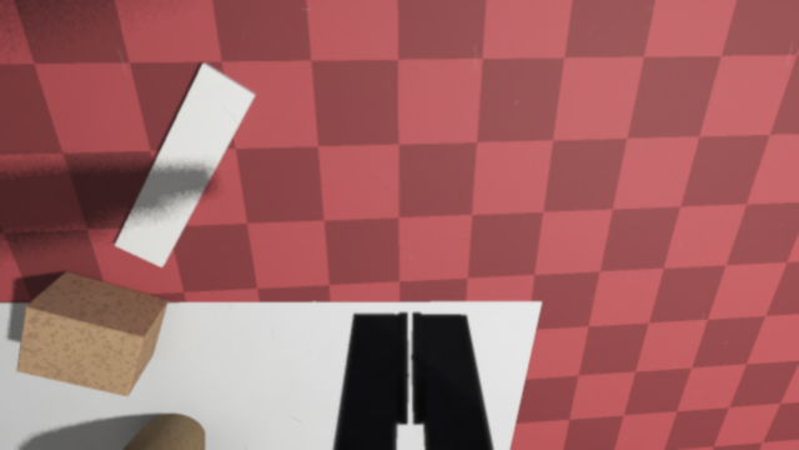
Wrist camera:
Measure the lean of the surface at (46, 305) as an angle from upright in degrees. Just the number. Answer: 1
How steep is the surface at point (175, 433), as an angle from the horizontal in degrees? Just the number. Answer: 77
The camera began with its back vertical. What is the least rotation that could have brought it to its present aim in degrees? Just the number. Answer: 65
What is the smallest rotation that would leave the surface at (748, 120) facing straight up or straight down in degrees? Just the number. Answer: 0
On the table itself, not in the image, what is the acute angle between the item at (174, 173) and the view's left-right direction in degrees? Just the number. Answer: 56
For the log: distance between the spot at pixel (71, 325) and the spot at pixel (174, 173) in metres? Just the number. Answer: 0.10
